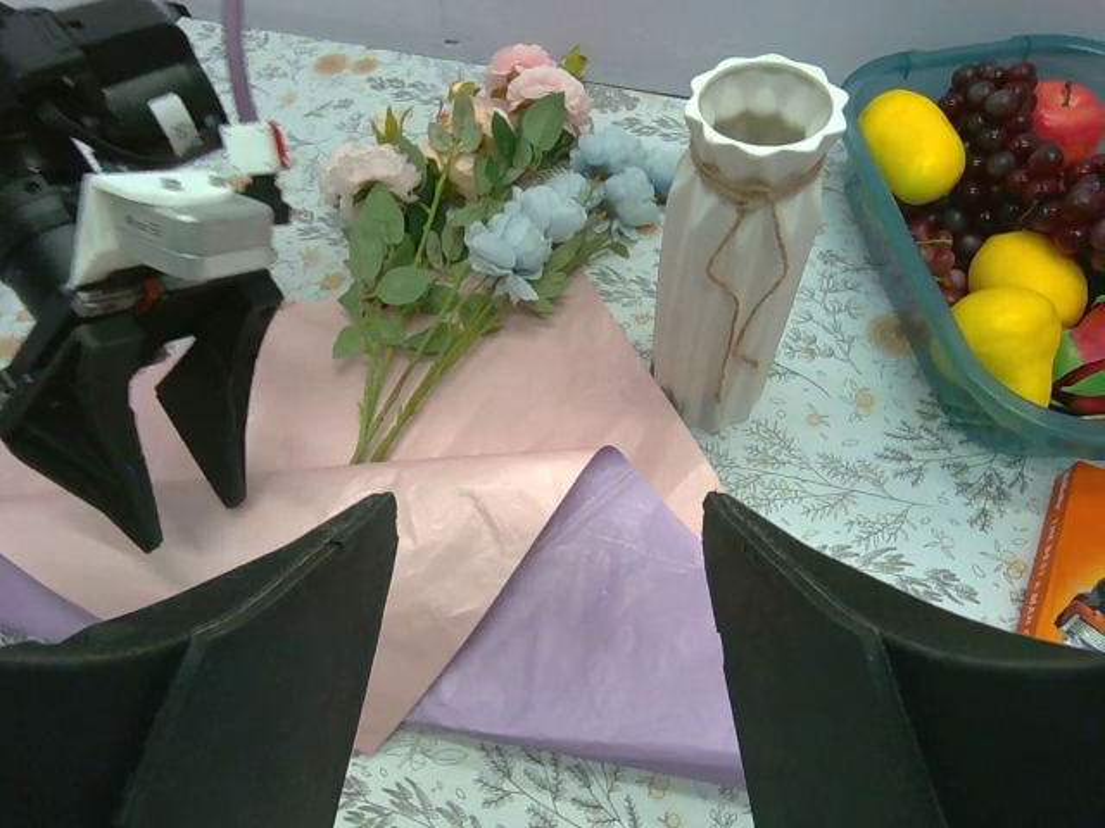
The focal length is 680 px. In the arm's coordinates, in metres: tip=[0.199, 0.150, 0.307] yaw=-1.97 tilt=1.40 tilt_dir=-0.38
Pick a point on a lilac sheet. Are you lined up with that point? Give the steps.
Lilac sheet: at (593, 663)
Spot straight below the gripper: (589, 687)
Offset right in the picture ≈ 0.002 m
Offset up in the picture ≈ 0.013 m
Picture right, in the arm's axes = (cos(yaw), sin(yaw)) = (cos(-1.97), sin(-1.97)) = (-0.389, -0.921)
Picture up, in the arm's axes = (-sin(yaw), cos(yaw)) = (0.921, -0.389)
Move = offset right * picture right + offset up * picture up = 0.002 * (-0.389, -0.921) + 0.013 * (0.921, -0.389) = (0.011, -0.007) m
Goal = tip + move = (0.199, 0.150) + (0.011, -0.007) = (0.210, 0.143) m
Distance to move = sqrt(0.011^2 + (-0.007)^2) = 0.013 m
Lined up (within 0.02 m)? 0.013 < 0.02, so yes
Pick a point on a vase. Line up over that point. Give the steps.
Vase: at (765, 116)
Spot straight below the gripper: (589, 687)
Offset right in the picture ≈ 0.096 m
Offset up in the picture ≈ 0.235 m
Picture right, in the arm's axes = (cos(yaw), sin(yaw)) = (cos(-1.97), sin(-1.97)) = (-0.389, -0.921)
Picture up, in the arm's axes = (-sin(yaw), cos(yaw)) = (0.921, -0.389)
Move = offset right * picture right + offset up * picture up = 0.096 * (-0.389, -0.921) + 0.235 * (0.921, -0.389) = (0.179, -0.180) m
Goal = tip + move = (0.199, 0.150) + (0.179, -0.180) = (0.378, -0.030) m
Distance to move = sqrt(0.179^2 + (-0.180)^2) = 0.254 m
Already lined up (within 0.02 m)? 0.254 >= 0.02, so no
